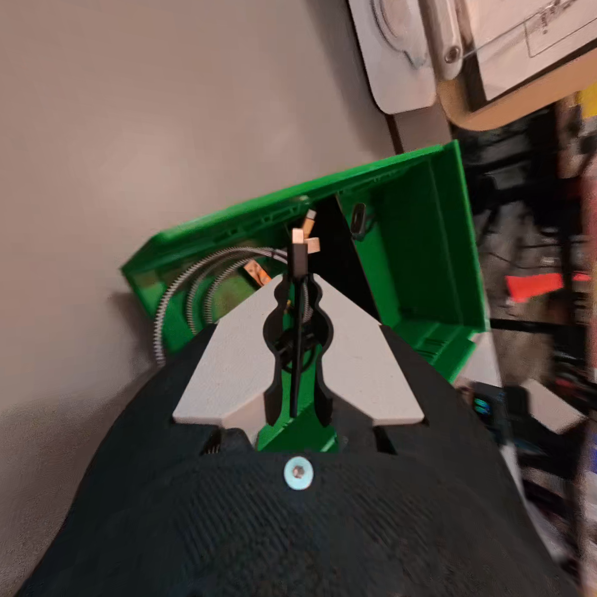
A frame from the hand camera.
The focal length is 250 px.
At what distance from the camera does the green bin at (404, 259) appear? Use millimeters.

323

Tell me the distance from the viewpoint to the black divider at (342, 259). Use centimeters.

21.0

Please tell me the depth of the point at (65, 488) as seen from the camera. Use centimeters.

16.0

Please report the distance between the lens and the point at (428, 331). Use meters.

0.318

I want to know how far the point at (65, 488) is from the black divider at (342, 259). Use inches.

9.7

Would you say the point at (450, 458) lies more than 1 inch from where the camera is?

Yes.

